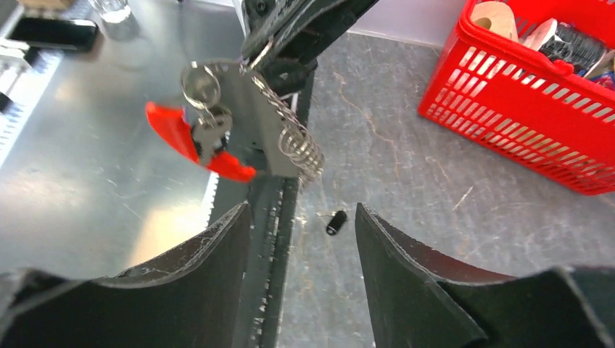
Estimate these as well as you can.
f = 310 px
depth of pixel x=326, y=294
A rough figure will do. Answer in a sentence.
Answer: The estimated depth of pixel x=326, y=294 from the camera is 49 centimeters.
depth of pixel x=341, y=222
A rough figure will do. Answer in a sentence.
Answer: The estimated depth of pixel x=341, y=222 from the camera is 54 centimeters.
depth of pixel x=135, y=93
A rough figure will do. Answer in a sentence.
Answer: The estimated depth of pixel x=135, y=93 from the camera is 59 centimeters.
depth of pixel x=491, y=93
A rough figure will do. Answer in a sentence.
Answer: The estimated depth of pixel x=491, y=93 from the camera is 50 centimeters.
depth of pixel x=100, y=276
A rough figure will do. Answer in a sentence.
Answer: The estimated depth of pixel x=100, y=276 from the camera is 46 centimeters.
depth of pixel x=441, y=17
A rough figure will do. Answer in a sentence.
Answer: The estimated depth of pixel x=441, y=17 from the camera is 72 centimeters.
